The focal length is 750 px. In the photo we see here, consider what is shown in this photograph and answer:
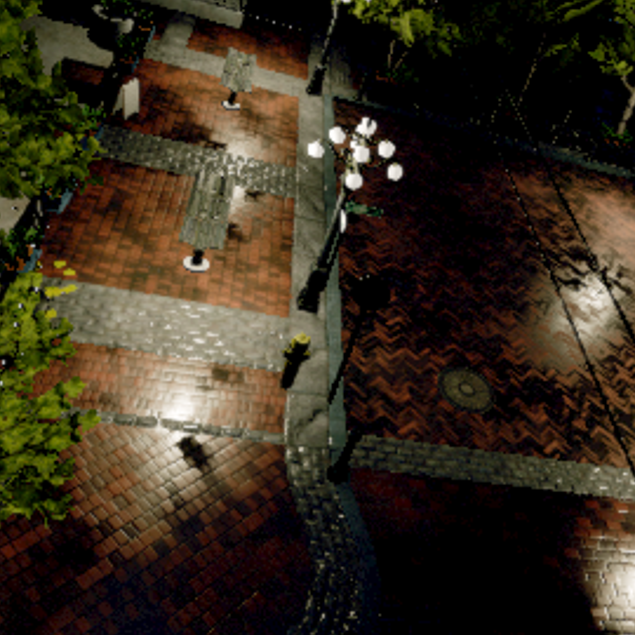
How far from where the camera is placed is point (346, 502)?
1058 cm

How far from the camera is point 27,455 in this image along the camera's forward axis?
21.1 ft

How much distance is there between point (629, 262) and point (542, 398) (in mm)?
6523

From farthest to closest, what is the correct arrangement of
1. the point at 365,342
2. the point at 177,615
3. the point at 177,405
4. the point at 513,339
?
the point at 513,339 > the point at 365,342 > the point at 177,405 > the point at 177,615

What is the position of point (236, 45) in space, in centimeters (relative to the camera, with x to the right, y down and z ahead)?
(-226, -774, 2106)

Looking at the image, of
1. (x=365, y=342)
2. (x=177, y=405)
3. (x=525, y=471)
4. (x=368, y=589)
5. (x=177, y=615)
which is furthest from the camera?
(x=365, y=342)

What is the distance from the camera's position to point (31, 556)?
30.2 ft

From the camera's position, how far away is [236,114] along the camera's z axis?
18.0 metres

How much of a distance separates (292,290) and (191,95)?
712 cm

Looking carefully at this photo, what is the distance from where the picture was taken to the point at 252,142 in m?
17.2

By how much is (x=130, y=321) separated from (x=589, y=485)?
757 cm

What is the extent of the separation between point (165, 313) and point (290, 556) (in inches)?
171

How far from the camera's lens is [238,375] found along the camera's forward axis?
11835 millimetres

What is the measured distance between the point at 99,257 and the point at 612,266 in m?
11.5

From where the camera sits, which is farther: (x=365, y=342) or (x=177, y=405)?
(x=365, y=342)

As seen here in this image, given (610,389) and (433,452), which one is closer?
(433,452)

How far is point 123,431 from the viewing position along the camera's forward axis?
10.6 meters

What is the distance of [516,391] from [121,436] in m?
6.53

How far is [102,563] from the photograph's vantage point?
30.5ft

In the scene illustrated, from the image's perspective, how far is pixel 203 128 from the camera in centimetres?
1709

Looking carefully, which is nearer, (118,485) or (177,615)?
(177,615)

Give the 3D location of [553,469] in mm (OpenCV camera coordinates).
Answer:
(3808, 2379, 12053)

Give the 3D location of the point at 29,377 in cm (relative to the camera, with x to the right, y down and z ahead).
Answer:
(-241, 45, 713)
